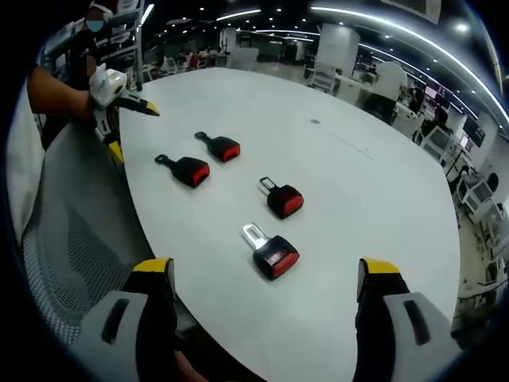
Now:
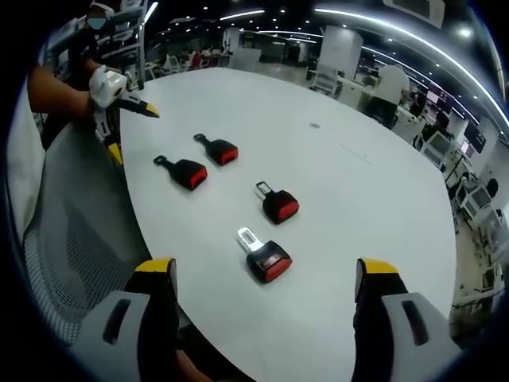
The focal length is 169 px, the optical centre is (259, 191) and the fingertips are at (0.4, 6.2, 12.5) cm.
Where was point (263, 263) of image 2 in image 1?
[270, 258]
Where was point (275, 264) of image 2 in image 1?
[282, 259]
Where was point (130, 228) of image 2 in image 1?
[132, 228]
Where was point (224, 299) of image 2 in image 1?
[231, 297]
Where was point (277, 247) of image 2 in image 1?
[284, 241]
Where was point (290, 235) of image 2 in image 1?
[296, 229]
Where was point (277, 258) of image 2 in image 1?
[285, 253]
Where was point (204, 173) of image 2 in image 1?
[207, 170]
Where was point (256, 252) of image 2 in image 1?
[262, 248]
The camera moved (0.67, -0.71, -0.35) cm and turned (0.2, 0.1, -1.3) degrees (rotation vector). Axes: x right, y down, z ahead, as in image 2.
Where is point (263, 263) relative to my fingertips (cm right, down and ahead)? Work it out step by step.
Match in image 1: (270, 258)
Lens distortion: small
Corrected for the turn = (270, 258) rotated by (-0.2, -0.1, 1.3) degrees = (268, 259)
Disparity in x = 268 - 263 = 5 px, too small to triangulate
Depth ≈ 21.6 cm
Right of the camera ≈ 0.5 cm
Down from the camera ≈ 9.8 cm
Offset = (right, down, depth) - fingertips = (0.5, 9.8, 21.6) - (0.4, 6.2, 12.5) = (0.1, 3.6, 9.1) cm
If I closed now, would that point be between the fingertips? no
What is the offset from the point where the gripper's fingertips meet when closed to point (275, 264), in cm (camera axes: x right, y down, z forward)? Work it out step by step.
Match in image 1: (282, 259)
Lens distortion: small
Corrected for the turn = (282, 259) rotated by (-0.2, -0.1, 1.3) degrees = (280, 260)
Disparity in x = 280 - 275 = 5 px, too small to triangulate
Depth ≈ 21.6 cm
Right of the camera ≈ 2.2 cm
Down from the camera ≈ 10.1 cm
Offset = (right, down, depth) - fingertips = (2.2, 10.1, 21.6) - (0.4, 6.2, 12.5) = (1.8, 3.9, 9.1) cm
If I closed now, would that point be between the fingertips? no
